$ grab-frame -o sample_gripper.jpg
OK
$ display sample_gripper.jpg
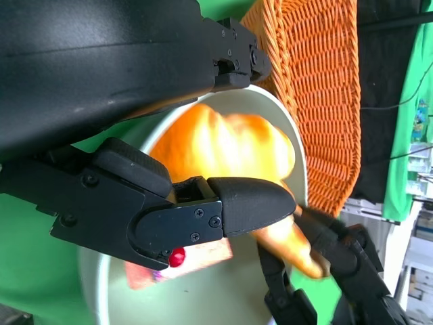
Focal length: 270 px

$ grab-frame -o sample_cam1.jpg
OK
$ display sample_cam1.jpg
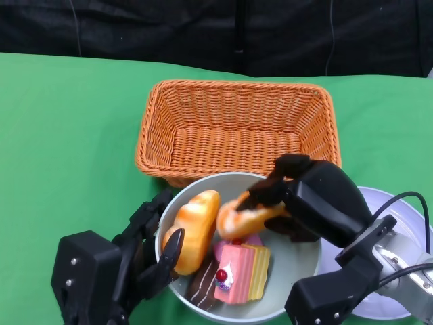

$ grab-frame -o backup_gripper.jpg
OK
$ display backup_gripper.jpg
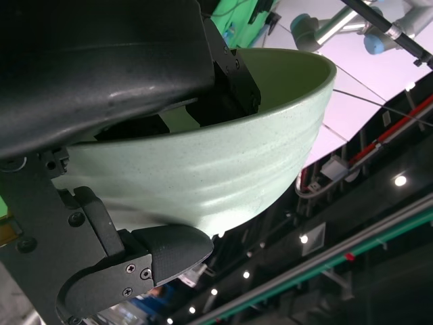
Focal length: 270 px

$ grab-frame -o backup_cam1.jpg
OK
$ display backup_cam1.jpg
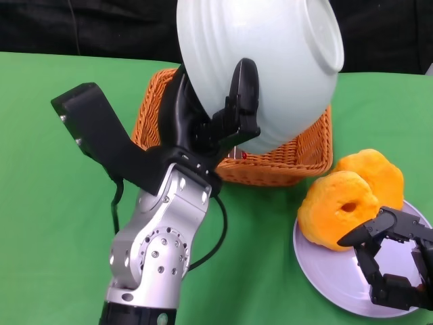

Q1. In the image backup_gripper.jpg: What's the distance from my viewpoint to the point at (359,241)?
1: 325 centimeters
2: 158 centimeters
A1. 1

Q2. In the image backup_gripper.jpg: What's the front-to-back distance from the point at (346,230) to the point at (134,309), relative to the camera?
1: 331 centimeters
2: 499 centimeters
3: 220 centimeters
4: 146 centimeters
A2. 3

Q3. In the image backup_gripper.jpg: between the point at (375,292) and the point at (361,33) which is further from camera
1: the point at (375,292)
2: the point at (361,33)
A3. 1

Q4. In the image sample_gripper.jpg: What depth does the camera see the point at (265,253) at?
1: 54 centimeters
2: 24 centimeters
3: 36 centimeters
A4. 2

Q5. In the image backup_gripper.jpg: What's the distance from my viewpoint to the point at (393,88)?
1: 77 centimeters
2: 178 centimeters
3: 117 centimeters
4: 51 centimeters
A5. 2

